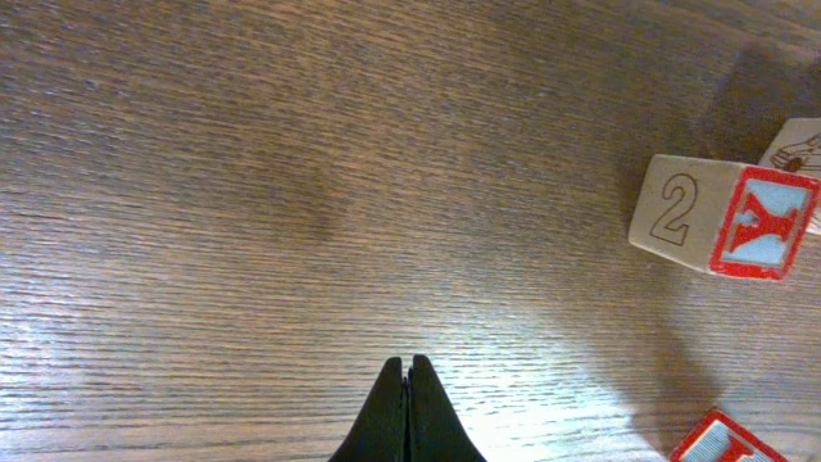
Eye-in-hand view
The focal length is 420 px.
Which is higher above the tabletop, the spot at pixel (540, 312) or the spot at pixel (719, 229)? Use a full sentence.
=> Of the spot at pixel (540, 312) and the spot at pixel (719, 229), the spot at pixel (719, 229) is higher.
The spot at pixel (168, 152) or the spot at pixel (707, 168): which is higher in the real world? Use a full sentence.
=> The one that's higher is the spot at pixel (707, 168).
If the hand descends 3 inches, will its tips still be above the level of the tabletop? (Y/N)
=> N.
